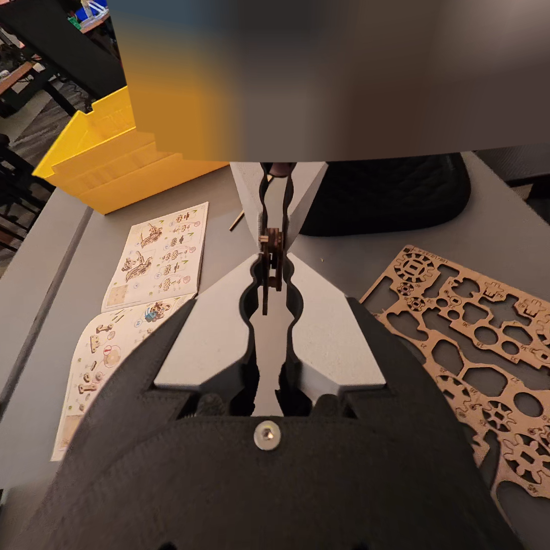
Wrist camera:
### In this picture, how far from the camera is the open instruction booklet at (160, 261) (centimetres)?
The depth is 31.1 cm.

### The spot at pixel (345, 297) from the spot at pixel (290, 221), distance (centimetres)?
About 7.2 cm apart.

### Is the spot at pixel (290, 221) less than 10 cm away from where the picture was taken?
No

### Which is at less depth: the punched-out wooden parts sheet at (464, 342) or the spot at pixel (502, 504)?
The spot at pixel (502, 504) is closest.

